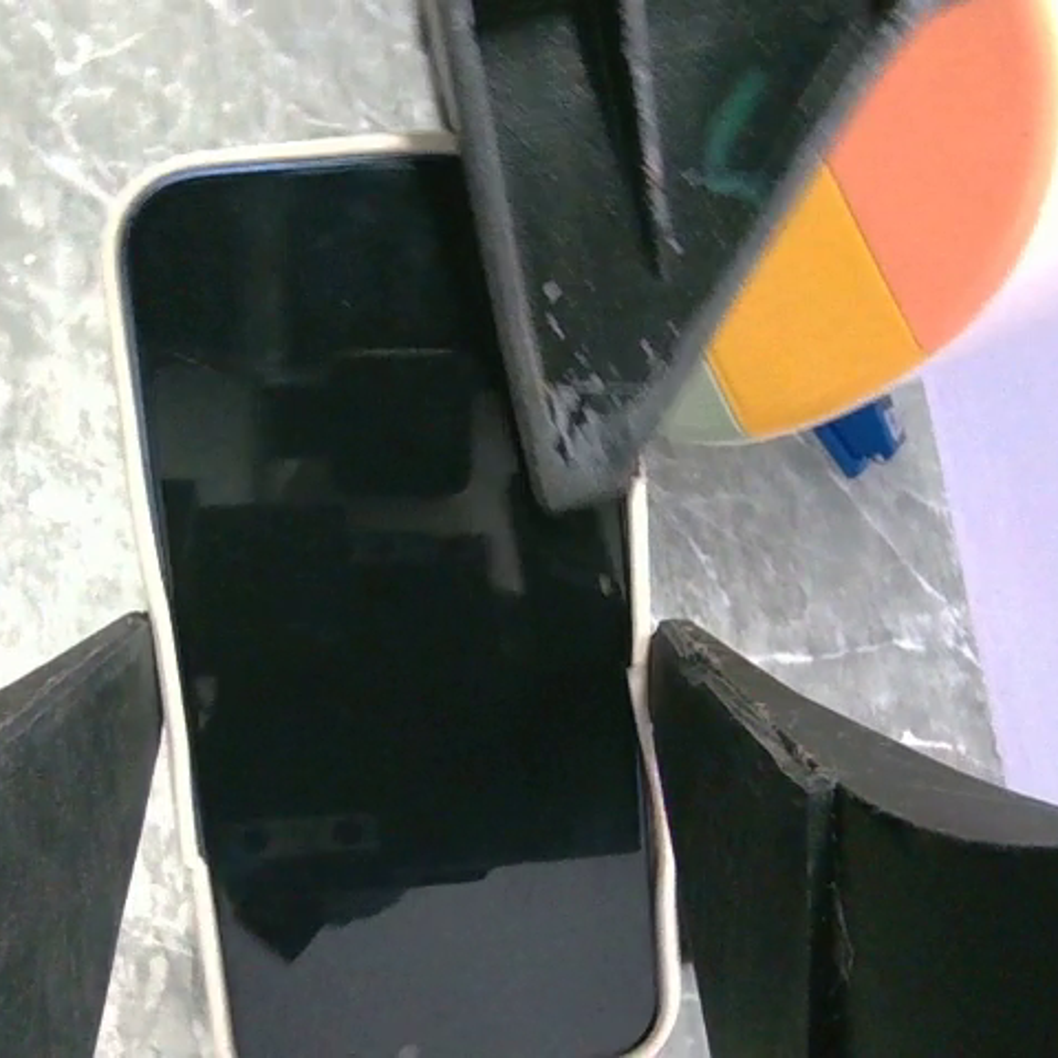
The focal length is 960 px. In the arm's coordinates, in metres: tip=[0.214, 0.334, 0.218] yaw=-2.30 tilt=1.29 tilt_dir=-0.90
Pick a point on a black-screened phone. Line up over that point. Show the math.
Black-screened phone: at (393, 664)
Spot straight below the gripper: (414, 644)
Gap right in the picture ~ -0.004 m
Gap up in the picture ~ -0.004 m
Picture right, in the arm's axes = (cos(yaw), sin(yaw)) = (cos(-2.30), sin(-2.30)) = (-0.666, -0.746)
Picture up, in the arm's axes = (-sin(yaw), cos(yaw)) = (0.746, -0.666)
Move = gap right * picture right + gap up * picture up = -0.004 * (-0.666, -0.746) + (-0.004) * (0.746, -0.666) = (0.000, 0.006) m
Target = tip + move = (0.214, 0.334) + (0.000, 0.006) = (0.214, 0.340) m
Length of the move = sqrt(0.000**2 + 0.006**2) = 0.006 m
Lined up to begin with (within 0.02 m)? 0.006 < 0.02, so yes
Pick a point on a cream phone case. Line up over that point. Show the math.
Cream phone case: at (135, 446)
Spot straight below the gripper: (414, 644)
Gap right in the picture ~ -0.045 m
Gap up in the picture ~ 0.024 m
Picture right, in the arm's axes = (cos(yaw), sin(yaw)) = (cos(-2.30), sin(-2.30)) = (-0.666, -0.746)
Picture up, in the arm's axes = (-sin(yaw), cos(yaw)) = (0.746, -0.666)
Move = gap right * picture right + gap up * picture up = -0.045 * (-0.666, -0.746) + 0.024 * (0.746, -0.666) = (0.048, 0.018) m
Target = tip + move = (0.214, 0.334) + (0.048, 0.018) = (0.262, 0.352) m
Length of the move = sqrt(0.048**2 + 0.018**2) = 0.051 m
Lined up to begin with (within 0.02 m)? 0.051 >= 0.02, so no
